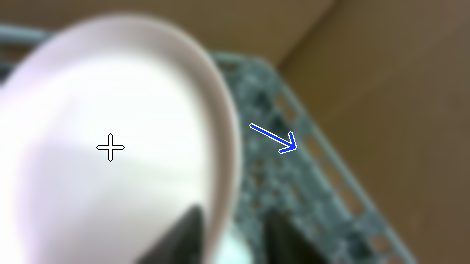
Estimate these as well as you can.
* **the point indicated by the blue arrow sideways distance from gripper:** 10.6 cm right
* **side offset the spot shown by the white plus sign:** 7.8 cm left
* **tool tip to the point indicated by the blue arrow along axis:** 29.6 cm
